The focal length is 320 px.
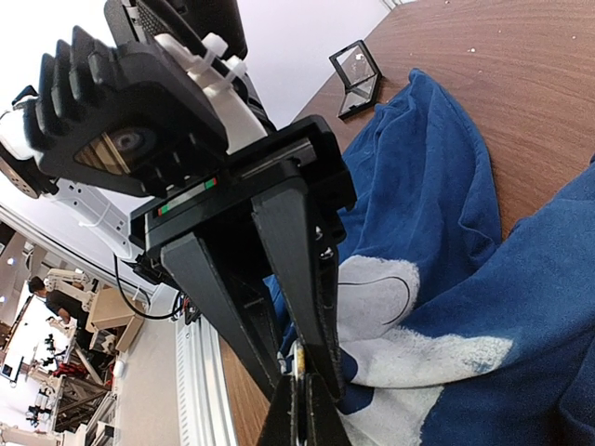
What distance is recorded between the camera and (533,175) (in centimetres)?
19.8

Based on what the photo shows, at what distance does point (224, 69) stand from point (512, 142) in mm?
236

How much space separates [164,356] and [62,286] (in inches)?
38.48

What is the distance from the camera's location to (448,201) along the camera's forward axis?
230mm

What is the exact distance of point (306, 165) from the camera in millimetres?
137

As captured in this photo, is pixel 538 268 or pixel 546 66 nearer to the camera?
pixel 538 268

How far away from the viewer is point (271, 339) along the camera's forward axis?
0.127 metres

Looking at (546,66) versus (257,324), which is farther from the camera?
(546,66)

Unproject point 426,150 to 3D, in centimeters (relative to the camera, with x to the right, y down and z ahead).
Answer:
(11.1, -6.3, 26.4)

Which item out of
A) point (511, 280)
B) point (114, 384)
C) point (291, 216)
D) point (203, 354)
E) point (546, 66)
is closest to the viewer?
point (291, 216)

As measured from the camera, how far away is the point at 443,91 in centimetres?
31.6

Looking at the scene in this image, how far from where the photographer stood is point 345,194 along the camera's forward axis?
0.155 m

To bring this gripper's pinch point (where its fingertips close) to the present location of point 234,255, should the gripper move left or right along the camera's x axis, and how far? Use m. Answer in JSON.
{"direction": "left", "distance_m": 0.032}

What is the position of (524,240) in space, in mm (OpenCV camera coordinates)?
(115, 10, 135)

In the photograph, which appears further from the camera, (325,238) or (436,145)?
(436,145)

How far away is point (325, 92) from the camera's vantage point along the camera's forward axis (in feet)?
2.008

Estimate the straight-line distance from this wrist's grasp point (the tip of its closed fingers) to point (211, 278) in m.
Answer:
0.051

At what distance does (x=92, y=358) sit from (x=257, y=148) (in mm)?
3691

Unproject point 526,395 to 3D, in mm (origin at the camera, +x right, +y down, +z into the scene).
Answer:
(101, 79, 102)

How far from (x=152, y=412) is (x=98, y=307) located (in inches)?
17.11

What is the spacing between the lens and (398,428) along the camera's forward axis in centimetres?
11.3

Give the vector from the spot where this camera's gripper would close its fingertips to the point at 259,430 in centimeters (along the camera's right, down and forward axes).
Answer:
(-4.5, 16.0, 18.0)

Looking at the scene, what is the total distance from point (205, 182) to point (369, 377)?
0.108 m

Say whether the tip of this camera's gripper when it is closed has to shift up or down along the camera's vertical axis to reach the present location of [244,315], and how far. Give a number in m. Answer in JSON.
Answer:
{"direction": "up", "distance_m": 0.020}

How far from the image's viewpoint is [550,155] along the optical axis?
0.625 feet

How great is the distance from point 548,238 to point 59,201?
1.652 ft

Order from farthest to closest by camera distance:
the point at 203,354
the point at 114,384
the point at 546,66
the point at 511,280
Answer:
1. the point at 114,384
2. the point at 203,354
3. the point at 546,66
4. the point at 511,280
